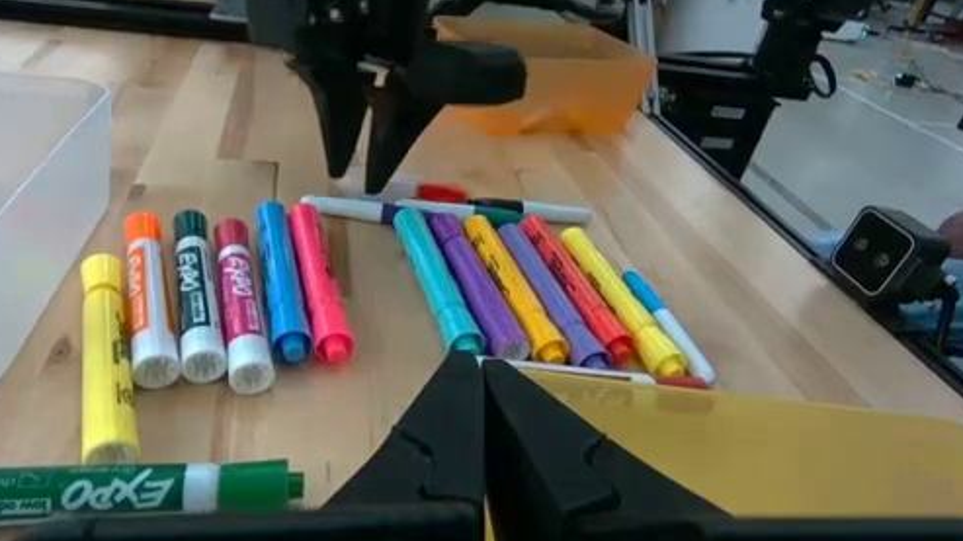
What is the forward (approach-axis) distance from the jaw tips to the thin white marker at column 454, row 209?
Roughly 0.295 m.
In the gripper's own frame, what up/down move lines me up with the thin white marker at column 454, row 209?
Down by 0.044 m.
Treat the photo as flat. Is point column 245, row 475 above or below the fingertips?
Below.
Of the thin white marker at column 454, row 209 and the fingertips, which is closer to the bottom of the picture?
The fingertips.
